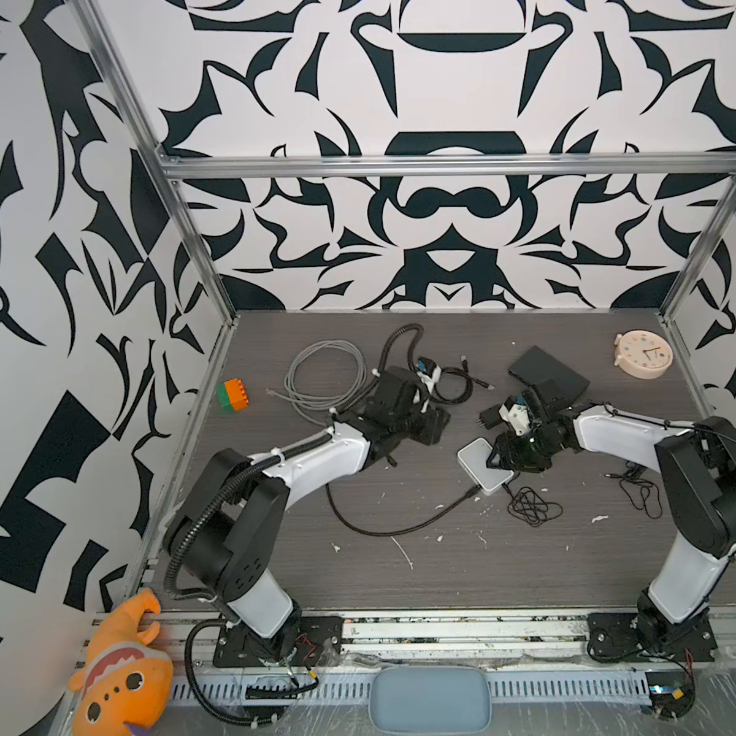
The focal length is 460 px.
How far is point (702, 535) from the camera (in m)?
0.498
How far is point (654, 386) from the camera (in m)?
1.100
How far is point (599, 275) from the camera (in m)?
1.208
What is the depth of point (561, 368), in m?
1.106
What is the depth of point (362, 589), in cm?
81.3
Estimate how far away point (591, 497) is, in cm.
91.1
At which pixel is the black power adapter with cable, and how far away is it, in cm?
(525, 503), 90.2 cm
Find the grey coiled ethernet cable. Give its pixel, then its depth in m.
(298, 364), 1.118 m
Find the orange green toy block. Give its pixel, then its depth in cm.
(232, 394), 104.1 cm
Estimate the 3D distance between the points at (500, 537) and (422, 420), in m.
0.274
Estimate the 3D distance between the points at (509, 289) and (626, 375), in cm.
36.9
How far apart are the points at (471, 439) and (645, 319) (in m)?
0.641
